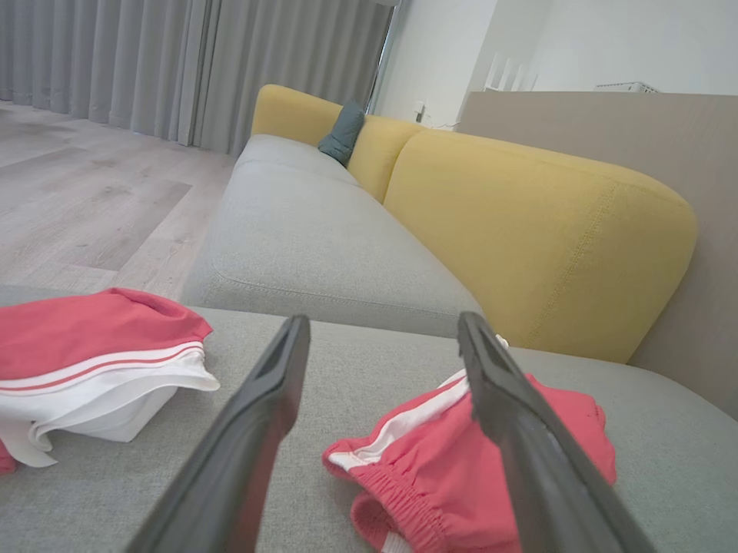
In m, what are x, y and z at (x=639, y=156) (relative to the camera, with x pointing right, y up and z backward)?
(0.667, 0.297, -0.902)

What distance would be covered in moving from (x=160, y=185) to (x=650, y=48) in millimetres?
2207

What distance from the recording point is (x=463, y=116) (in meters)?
1.81

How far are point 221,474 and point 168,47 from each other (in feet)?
12.40

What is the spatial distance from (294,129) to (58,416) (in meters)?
2.68

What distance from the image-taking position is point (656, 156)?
2.815ft

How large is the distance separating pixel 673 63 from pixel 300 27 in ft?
9.56

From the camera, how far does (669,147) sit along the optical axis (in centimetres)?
83.1

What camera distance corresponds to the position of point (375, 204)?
137.4 centimetres

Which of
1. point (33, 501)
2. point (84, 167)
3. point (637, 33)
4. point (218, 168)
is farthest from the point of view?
point (218, 168)

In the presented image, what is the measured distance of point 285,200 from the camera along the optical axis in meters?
0.97

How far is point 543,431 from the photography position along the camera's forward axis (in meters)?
0.07

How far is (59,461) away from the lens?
21.1 centimetres

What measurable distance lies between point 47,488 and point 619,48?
183.5 cm

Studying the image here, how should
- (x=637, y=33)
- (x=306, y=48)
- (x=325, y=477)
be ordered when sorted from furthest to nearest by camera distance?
(x=306, y=48), (x=637, y=33), (x=325, y=477)

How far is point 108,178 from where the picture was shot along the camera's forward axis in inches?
74.13

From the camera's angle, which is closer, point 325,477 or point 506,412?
point 506,412

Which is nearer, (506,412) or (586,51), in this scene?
(506,412)

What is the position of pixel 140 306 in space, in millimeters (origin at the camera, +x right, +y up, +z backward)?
(-186, -24, -309)

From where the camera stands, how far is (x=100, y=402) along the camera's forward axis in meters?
0.21

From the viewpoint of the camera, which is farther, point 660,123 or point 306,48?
point 306,48

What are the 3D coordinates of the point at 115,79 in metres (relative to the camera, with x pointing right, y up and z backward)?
(-1.982, 1.545, -2.994)

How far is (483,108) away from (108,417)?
5.821 feet
